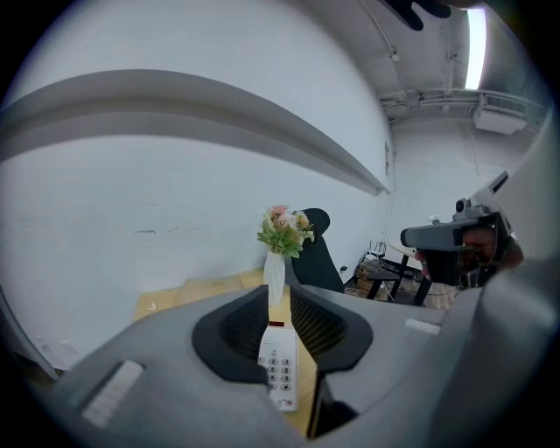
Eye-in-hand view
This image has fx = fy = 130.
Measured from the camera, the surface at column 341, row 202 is 117 cm away.
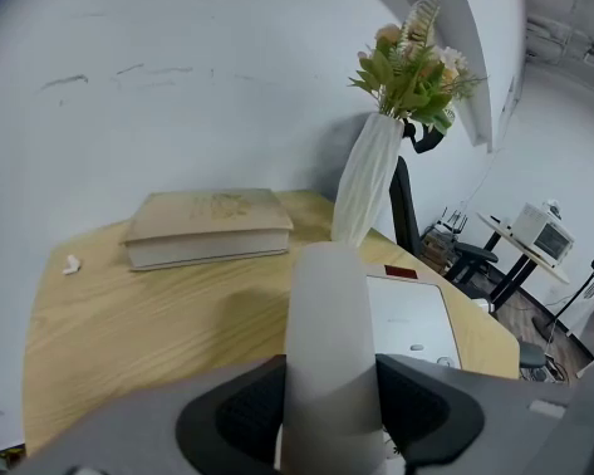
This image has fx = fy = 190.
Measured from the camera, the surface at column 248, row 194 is 36 cm away.
